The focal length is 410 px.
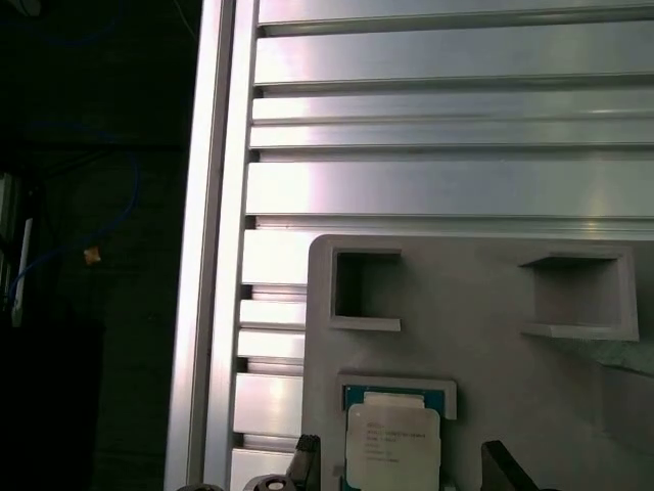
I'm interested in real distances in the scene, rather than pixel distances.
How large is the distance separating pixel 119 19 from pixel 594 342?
4.660 feet

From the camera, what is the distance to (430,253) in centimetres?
21.3

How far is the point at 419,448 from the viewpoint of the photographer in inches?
7.62

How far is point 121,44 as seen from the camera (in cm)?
116.7

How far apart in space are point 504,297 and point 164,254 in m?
1.038

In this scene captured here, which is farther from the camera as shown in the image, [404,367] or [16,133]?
[16,133]

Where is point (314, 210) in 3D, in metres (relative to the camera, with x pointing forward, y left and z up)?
(0.221, 0.007, 0.023)

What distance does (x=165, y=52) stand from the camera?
1.157 metres

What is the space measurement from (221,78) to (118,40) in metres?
1.203

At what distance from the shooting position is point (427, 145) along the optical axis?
222mm

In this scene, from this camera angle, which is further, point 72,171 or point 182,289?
point 72,171

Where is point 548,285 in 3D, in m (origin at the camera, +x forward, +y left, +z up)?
(0.209, -0.115, -0.018)

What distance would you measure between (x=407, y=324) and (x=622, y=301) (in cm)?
9.8

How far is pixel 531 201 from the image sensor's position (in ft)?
0.715

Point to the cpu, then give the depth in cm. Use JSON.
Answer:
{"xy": [392, 441], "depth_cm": 19.4}

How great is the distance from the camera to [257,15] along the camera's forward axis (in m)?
0.237

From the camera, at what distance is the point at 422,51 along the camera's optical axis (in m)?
0.227
